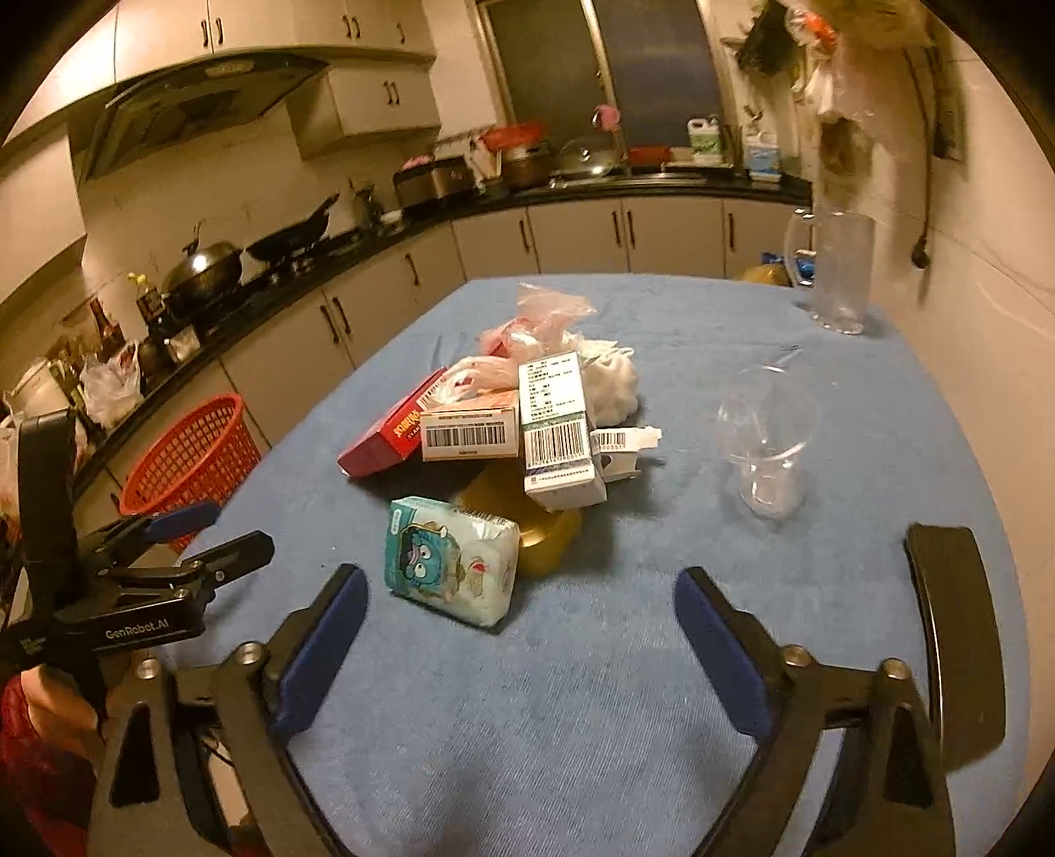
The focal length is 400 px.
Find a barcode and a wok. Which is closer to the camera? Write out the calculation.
Barcode: pixel (492, 432), depth: about 18.4 cm
Wok: pixel (280, 245), depth: about 103.5 cm
Depths: 18.4 < 103.5
Closer to the camera: barcode
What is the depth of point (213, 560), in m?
0.15
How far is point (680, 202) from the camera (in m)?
1.13
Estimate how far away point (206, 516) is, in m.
0.21
